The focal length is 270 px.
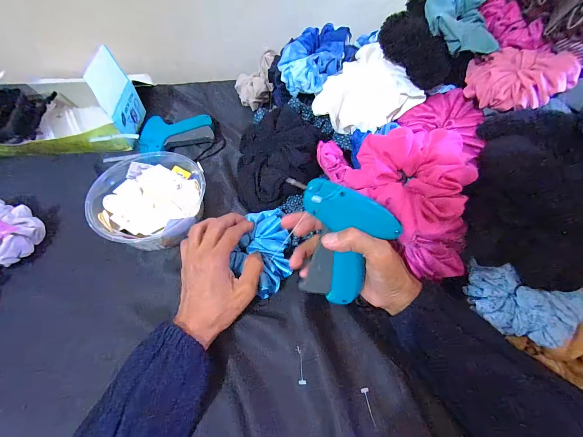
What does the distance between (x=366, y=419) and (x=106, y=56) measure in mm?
603

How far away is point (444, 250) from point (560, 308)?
0.351 ft

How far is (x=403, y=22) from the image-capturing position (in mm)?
343

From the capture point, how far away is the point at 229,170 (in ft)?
1.469

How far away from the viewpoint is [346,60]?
1.327ft

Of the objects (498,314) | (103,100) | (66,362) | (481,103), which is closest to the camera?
(498,314)

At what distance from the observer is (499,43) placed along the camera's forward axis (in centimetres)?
32.1

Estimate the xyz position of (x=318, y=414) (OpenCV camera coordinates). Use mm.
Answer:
(27, 195, 271)

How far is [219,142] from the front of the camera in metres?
0.488

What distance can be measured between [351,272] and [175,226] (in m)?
0.214

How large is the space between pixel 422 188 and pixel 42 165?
0.570 metres

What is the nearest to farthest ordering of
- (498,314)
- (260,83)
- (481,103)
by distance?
(498,314) → (481,103) → (260,83)

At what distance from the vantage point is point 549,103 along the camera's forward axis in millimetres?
301

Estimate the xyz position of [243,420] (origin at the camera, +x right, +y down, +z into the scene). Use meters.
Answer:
(-0.047, 0.200, 0.270)

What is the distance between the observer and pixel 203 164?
0.462 meters

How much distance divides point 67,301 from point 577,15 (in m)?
0.669

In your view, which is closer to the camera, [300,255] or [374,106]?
[300,255]

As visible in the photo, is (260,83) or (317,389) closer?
(317,389)

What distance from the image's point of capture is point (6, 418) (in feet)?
0.998

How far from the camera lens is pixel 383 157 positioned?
0.280 m

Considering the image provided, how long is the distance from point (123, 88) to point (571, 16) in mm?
585

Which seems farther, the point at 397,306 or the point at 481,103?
the point at 481,103

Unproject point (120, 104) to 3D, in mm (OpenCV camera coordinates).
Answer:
(-279, -187, 445)
